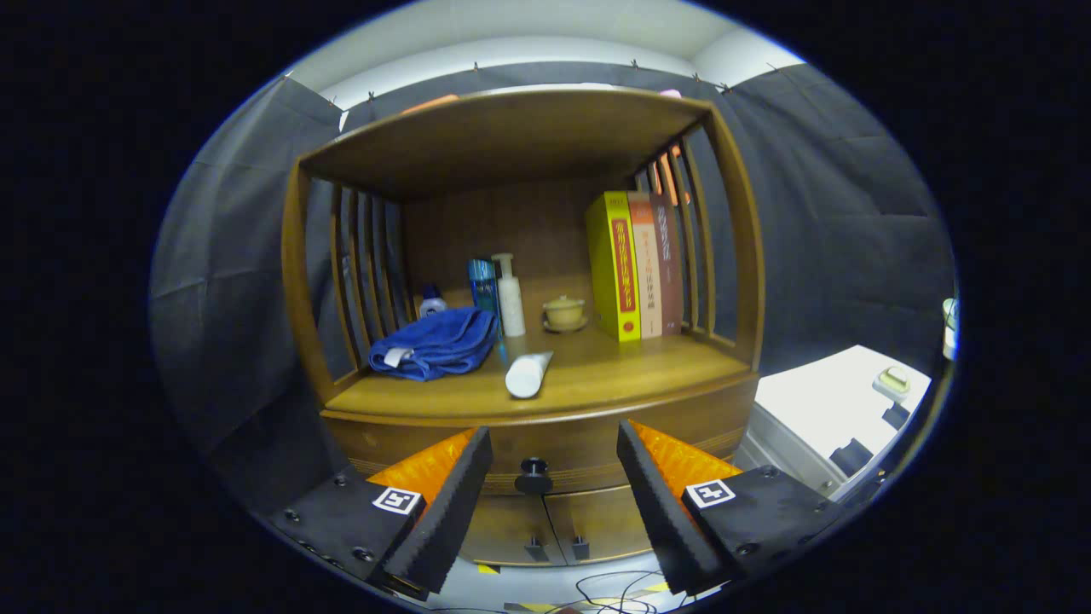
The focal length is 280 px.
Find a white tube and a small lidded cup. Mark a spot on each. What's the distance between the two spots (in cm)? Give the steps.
White tube: pixel (527, 373), depth ≈ 28.8 cm
Small lidded cup: pixel (564, 312), depth ≈ 52.8 cm
Difference in the image plane ≈ 9.4 cm
Depth difference = 52.8 - 28.8 = 24.0 cm
Straight-line distance = √(difference in the image plane² + depth difference²) = √(9.4² + 24.0²) = 25.8 cm
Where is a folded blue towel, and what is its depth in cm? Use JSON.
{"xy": [436, 343], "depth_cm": 37.2}
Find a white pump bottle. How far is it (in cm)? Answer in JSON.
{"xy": [509, 296], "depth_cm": 55.7}
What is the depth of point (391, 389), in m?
0.329
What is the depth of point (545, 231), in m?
0.584
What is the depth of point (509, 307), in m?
0.561
